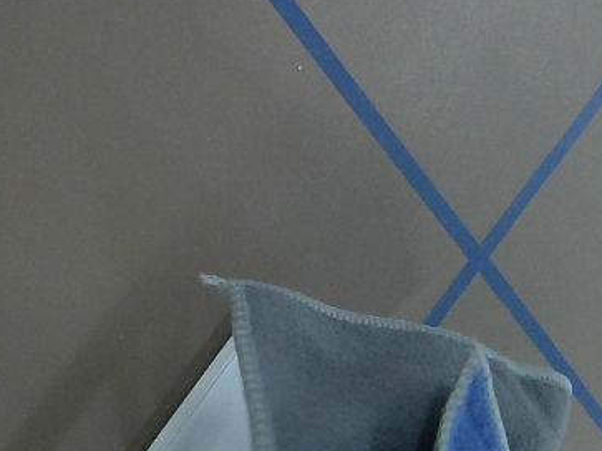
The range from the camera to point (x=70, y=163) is 11.9in.
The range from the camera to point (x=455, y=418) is 8.8in.
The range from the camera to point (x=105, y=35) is 11.8in.
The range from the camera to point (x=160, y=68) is 12.4in.
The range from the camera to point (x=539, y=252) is 18.1in.
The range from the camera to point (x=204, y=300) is 13.7in.
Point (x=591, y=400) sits 20.1in from the camera.
